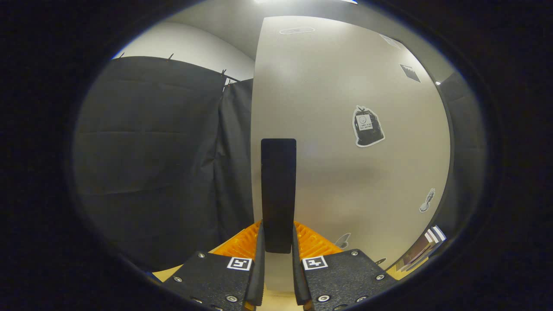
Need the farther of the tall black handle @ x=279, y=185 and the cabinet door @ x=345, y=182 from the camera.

the cabinet door

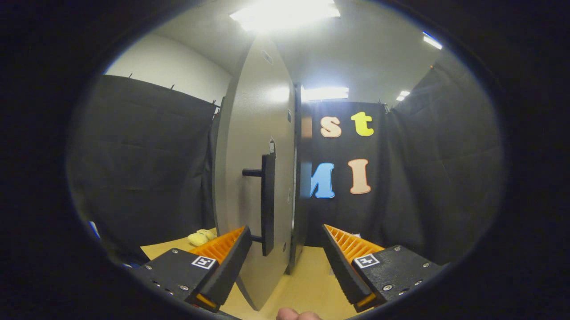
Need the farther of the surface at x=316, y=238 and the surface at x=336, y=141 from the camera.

the surface at x=336, y=141

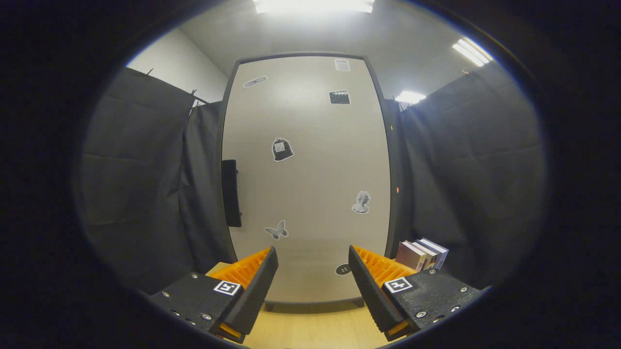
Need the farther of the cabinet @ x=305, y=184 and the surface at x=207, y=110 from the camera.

the surface at x=207, y=110

